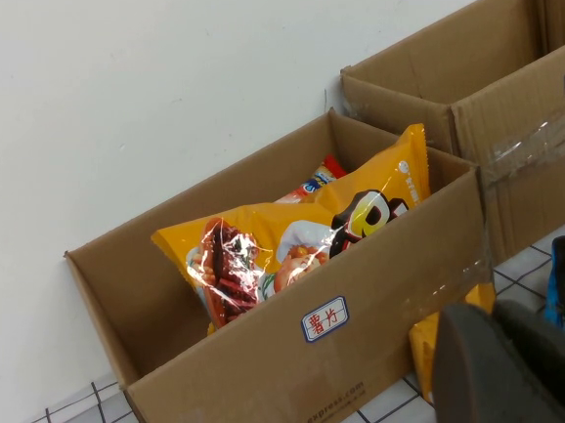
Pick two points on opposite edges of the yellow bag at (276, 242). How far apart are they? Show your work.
Real span: about 21.5 cm
Edges: (187, 279), (427, 180)
Span in the image = sqrt((427 - 187)^2 + (279 - 180)^2) = 260 px
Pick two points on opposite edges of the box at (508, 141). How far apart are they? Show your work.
Real span: about 25.4 cm
Edges: (443, 19), (555, 227)
Span in the image = sqrt((555 - 443)^2 + (227 - 19)^2) = 236 px
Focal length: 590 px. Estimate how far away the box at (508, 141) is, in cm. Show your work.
Distance = focal length * real span / span in the image = 590 * 25.4 / 236 = 63.5 cm
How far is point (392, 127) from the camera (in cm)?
56.7
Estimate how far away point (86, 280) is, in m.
0.57
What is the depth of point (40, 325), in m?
0.58
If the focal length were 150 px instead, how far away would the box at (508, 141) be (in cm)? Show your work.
Distance = focal length * real span / span in the image = 150 * 25.4 / 236 = 16.1 cm
